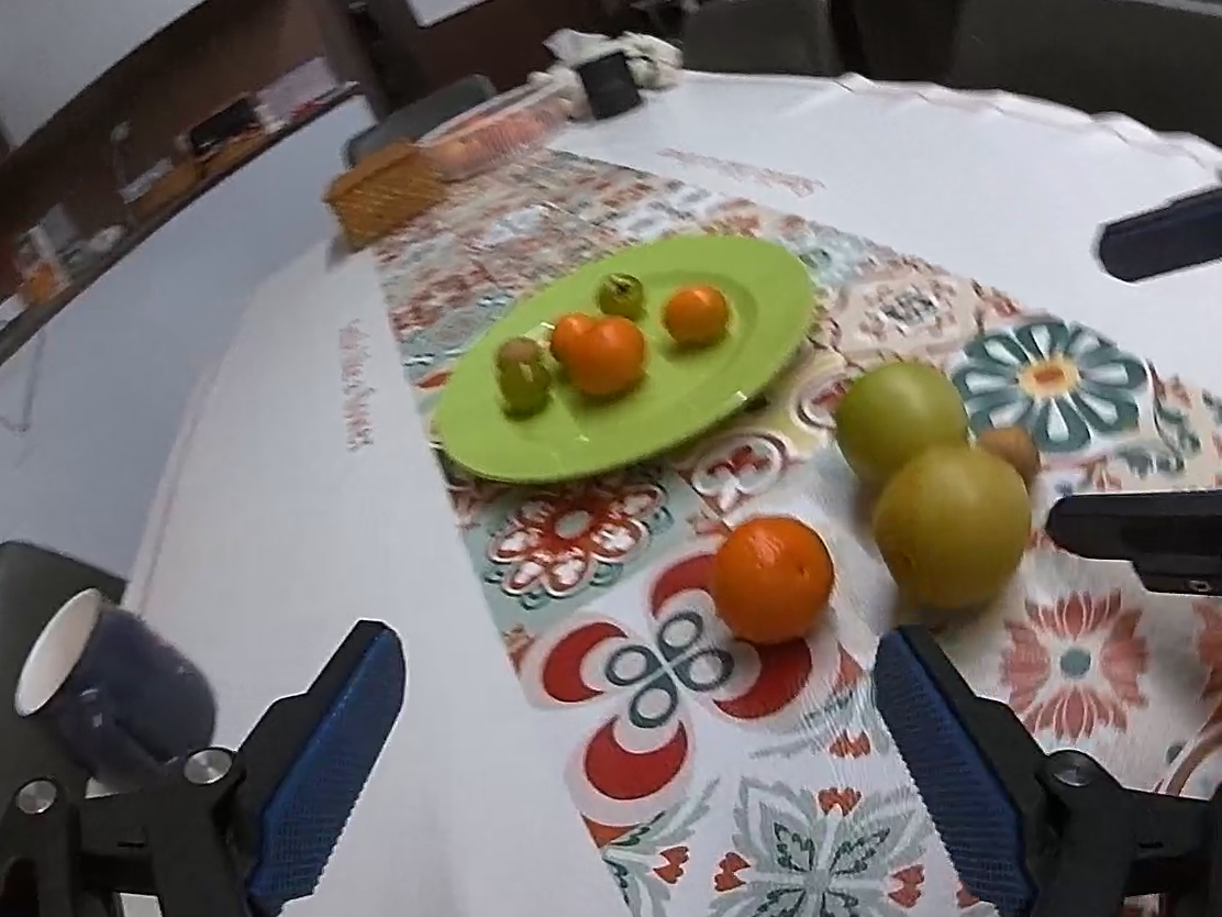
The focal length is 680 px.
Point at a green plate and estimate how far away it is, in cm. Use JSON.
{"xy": [678, 388], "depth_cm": 33.0}
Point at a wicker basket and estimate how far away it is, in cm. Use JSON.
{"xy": [391, 185], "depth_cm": 86.1}
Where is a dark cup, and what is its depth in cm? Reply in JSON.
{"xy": [611, 90], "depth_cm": 89.6}
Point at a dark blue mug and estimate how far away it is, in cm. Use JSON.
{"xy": [123, 700], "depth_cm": 22.2}
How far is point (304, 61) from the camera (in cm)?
171.1
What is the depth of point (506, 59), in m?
2.151
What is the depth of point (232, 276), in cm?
171.0
